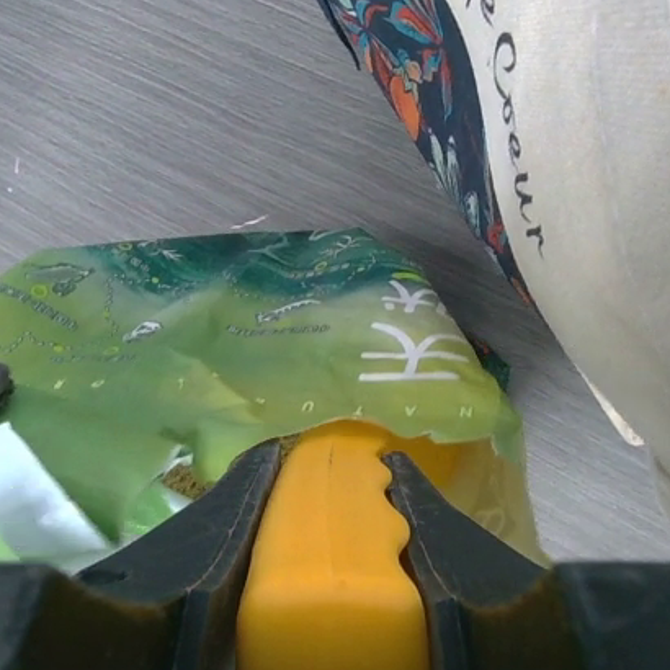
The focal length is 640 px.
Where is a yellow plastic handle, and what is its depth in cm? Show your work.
Pixel: (327, 598)
Endpoints: (242, 596), (417, 591)
Size in the image = sqrt((417 - 242)**2 + (596 - 591)**2) = 175 px
True size ~ 2.1 cm
Distance = focal length * true size / size in the image = 640 * 2.1 / 175 = 7.7 cm
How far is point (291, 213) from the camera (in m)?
0.36
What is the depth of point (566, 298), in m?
0.14
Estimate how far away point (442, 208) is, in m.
0.34
